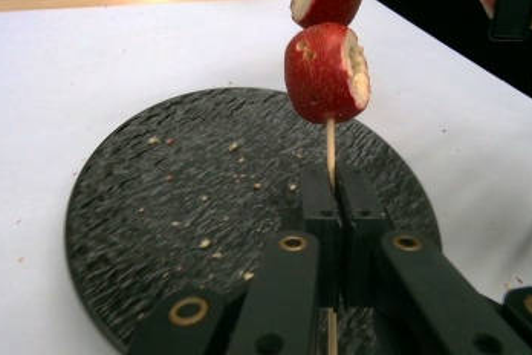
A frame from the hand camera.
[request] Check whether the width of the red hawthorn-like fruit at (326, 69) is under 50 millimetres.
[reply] yes
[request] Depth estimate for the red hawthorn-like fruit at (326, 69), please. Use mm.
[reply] approximately 83 millimetres
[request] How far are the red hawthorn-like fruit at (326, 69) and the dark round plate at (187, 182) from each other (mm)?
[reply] approximately 142 millimetres
